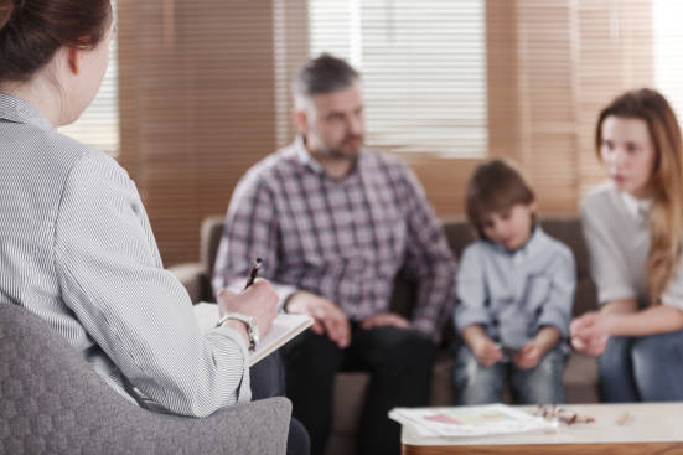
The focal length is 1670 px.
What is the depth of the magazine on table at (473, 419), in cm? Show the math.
Opposite edges: (401, 426), (552, 420)
Actual size ≈ 30.1 cm
Size in pixels = √((552 - 401)² + (426 - 420)²) = 151 px
Distance = focal length · actual size / size in pixels = 1670 · 30.1 / 151 = 332.9 cm
